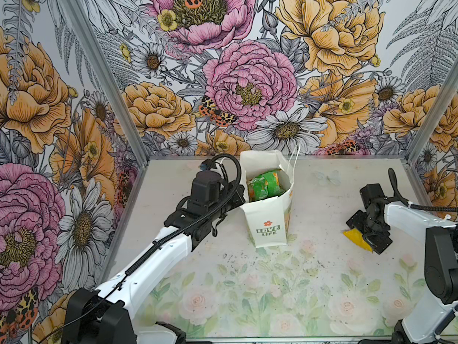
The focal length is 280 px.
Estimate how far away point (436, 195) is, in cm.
110.9
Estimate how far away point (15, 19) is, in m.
0.63
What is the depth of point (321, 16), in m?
0.85
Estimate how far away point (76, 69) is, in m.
0.84
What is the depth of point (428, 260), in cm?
52.9
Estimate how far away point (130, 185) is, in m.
1.19
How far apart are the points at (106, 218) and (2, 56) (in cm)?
55.7
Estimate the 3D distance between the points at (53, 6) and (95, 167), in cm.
45.5
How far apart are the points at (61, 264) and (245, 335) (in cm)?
54.6
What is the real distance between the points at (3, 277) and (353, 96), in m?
1.13
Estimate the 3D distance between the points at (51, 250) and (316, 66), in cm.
96.2
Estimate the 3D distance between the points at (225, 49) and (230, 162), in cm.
46.3
